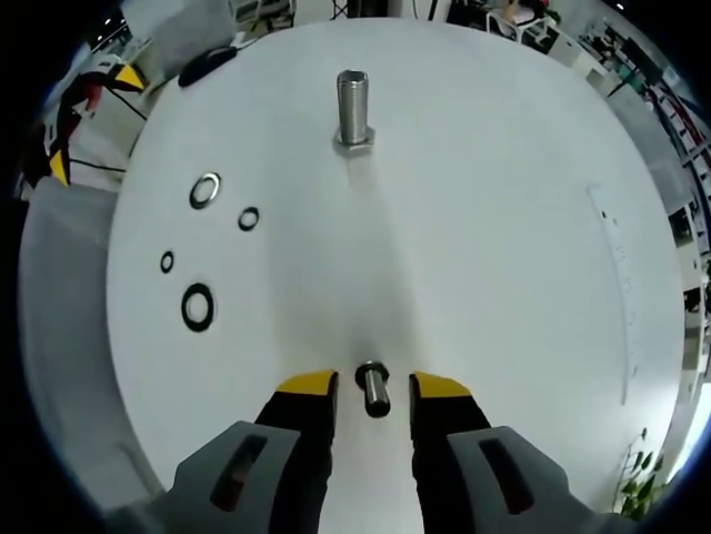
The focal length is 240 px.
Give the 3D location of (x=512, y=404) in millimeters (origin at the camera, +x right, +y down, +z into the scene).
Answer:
(110, 98, 129)

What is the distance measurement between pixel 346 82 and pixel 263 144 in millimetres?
99

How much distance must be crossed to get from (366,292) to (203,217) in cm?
14.0

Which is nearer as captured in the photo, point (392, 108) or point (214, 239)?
point (214, 239)

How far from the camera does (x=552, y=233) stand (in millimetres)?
157

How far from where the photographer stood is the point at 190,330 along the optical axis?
0.444 feet

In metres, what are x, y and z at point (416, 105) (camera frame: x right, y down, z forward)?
(0.049, -0.159, 0.180)

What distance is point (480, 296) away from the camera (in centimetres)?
14.5

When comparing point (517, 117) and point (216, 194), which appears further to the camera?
point (517, 117)

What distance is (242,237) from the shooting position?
15.0 cm

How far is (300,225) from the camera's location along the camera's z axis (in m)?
0.15

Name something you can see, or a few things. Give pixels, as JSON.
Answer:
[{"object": "small bolt", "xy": [374, 398]}]

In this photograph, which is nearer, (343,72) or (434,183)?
(343,72)

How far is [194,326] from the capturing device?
136mm

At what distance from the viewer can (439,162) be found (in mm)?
165

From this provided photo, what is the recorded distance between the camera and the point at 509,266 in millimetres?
149

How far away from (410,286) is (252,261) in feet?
0.34

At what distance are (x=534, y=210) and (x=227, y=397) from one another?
0.926ft
